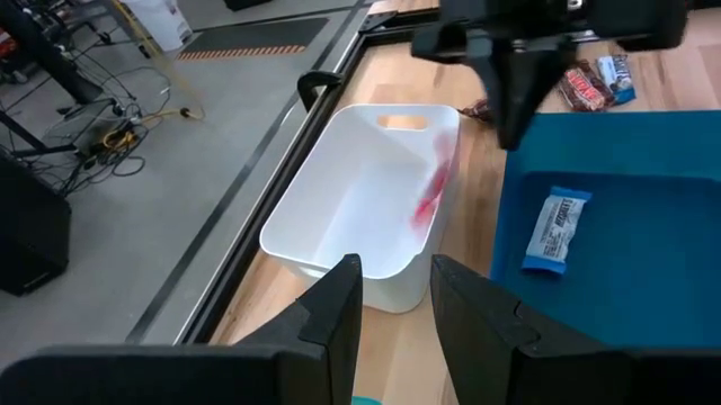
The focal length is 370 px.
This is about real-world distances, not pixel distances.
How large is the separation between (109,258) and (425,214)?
2.051 metres

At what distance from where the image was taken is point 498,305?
72 mm

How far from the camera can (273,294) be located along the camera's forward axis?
37.2cm

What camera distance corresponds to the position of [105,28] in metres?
4.159

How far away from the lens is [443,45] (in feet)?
1.017

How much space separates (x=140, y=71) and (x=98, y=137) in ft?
3.414

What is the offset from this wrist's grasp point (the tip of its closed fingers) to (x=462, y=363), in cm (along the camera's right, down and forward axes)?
(1.2, 1.6, -2.9)

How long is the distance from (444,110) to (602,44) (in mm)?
288

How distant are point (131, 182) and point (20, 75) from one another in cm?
293.5

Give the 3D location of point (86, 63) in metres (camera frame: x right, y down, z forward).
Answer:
(-2.599, -1.336, 3.382)

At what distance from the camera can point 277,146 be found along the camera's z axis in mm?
2064

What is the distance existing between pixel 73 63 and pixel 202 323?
144.78 inches

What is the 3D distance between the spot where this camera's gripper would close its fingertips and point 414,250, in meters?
0.248

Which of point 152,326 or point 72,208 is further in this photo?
point 72,208

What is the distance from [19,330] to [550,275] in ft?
7.686

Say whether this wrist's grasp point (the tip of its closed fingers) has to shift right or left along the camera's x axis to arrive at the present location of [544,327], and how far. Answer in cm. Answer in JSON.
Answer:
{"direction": "right", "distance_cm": 2.2}

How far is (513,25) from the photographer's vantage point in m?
0.266

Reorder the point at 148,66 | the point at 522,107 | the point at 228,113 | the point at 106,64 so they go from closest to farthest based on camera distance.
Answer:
the point at 522,107 → the point at 228,113 → the point at 148,66 → the point at 106,64

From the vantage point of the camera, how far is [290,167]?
468 millimetres

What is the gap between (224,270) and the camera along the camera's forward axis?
387 mm

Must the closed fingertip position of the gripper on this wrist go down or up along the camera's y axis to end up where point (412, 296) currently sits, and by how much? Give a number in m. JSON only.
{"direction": "down", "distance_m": 0.056}

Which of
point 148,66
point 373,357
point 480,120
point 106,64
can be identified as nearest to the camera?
point 373,357

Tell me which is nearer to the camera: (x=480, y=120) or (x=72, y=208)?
(x=480, y=120)

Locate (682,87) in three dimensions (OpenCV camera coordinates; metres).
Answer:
(0.345, -0.129, 0.391)

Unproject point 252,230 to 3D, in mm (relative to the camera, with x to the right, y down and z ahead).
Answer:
(-127, 28, 418)

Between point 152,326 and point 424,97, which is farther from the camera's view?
point 152,326

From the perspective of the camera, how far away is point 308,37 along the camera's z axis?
2.872 m
